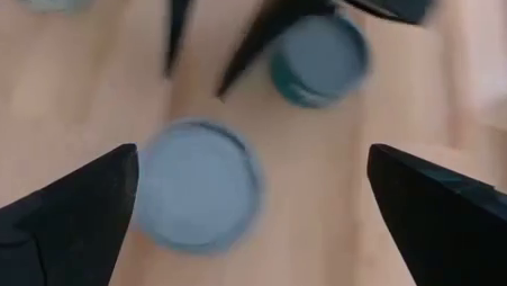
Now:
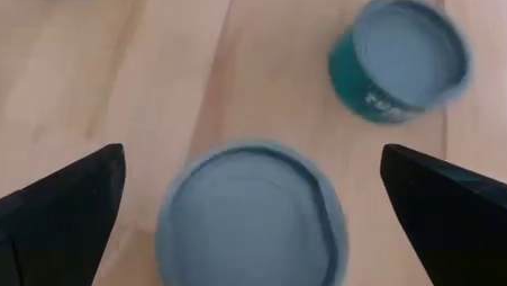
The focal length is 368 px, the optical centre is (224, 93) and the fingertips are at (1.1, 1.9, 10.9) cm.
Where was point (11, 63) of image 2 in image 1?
[14, 69]
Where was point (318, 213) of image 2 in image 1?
[244, 169]
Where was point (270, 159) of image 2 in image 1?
[210, 132]
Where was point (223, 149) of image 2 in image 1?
[172, 124]
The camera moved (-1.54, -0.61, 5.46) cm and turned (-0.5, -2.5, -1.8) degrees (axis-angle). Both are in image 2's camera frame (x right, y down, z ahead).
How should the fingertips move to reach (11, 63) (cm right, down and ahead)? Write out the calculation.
Same point in image 1: (14, 69)
Lens distortion: small
Without the rotation = (14, 69) rotated by (0.5, 2.5, 1.8) degrees = (36, 60)
Parallax in x = 36 − 11 = 25 px
Pixels from centre = 36 − 224 = -188 px
Depth = (focal length × move right − pixels from centre × move ahead) / parallax = (368 × (-1.54) − (-188) × 5.46) / 25 = (-566.72 − (-1026.48)) / 25 = 459.76 / 25 = 18.4 cm
Right of the camera = (x − centre x) × depth / focal length = (11 − 224) × 18.4 / 368 = -10.7 cm
Down from the camera = (y − centre y) × depth / focal length = (63 − 93) × 18.4 / 368 = -1.5 cm
Offset = (right, down, depth) − fingertips = (-10.7, -1.5, 18.4) − (1.1, 1.9, 10.9) = (-11.8, -3.4, 7.5) cm
Is that point where the fingertips would close? no
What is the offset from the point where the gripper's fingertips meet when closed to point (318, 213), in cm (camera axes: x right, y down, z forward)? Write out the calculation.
Same point in image 1: (244, 169)
Lens distortion: small
Without the rotation = (244, 169) rotated by (0.5, 2.5, 1.8) degrees = (258, 167)
Parallax in x = 258 − 318 = -60 px
Pixels from centre = 258 − 224 = 34 px
Depth = (focal length × move right − pixels from centre × move ahead) / parallax = (368 × (-1.54) − 34 × 5.46) / (-60) = (-566.72 − 185.64) / (-60) = -752.36 / (-60) = 12.5 cm
Right of the camera = (x − centre x) × depth / focal length = (318 − 224) × 12.5 / 368 = 3.2 cm
Down from the camera = (y − centre y) × depth / focal length = (213 − 93) × 12.5 / 368 = 4.1 cm
Offset = (right, down, depth) − fingertips = (3.2, 4.1, 12.5) − (1.1, 1.9, 10.9) = (2.1, 2.2, 1.6) cm
Is that point where the fingertips would close? no
